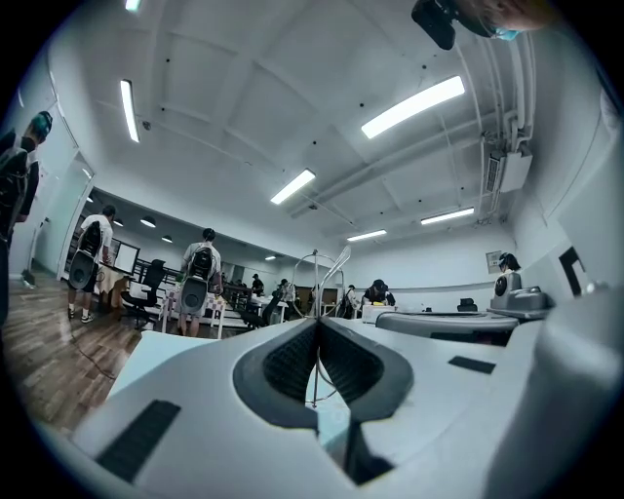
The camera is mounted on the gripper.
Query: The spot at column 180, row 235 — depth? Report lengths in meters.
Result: 4.39
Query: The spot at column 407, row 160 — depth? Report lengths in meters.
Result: 2.05
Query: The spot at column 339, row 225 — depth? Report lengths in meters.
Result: 4.76
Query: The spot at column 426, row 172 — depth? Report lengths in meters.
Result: 2.25
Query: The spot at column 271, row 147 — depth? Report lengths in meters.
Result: 2.48
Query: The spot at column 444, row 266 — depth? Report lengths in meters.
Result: 3.37
